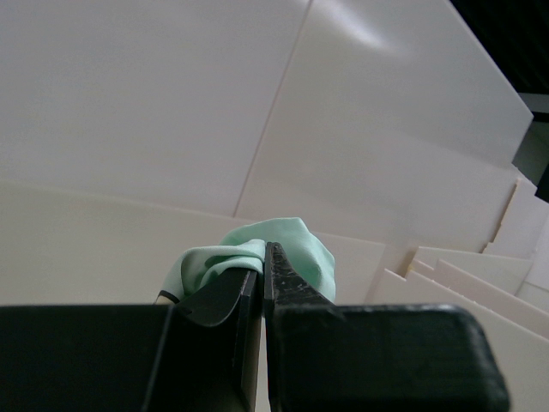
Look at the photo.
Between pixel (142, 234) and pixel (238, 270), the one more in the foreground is pixel (238, 270).
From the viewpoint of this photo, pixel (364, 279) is 99 centimeters away.
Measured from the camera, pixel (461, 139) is 104 centimeters away.
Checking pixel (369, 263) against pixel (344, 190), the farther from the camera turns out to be pixel (369, 263).
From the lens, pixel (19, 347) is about 3 centimeters away.
